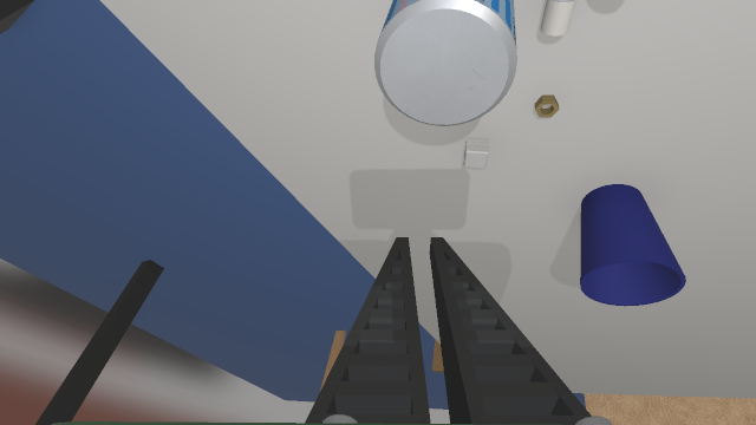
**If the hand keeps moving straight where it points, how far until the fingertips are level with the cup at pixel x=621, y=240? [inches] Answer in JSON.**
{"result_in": 6.7}

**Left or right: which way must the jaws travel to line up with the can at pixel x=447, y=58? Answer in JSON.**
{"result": "right"}

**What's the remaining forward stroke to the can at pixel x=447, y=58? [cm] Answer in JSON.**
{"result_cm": 11.5}

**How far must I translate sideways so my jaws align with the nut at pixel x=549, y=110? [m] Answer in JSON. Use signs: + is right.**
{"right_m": 0.129}

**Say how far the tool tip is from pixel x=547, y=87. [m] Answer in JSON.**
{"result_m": 0.259}

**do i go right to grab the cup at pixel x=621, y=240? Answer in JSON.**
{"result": true}

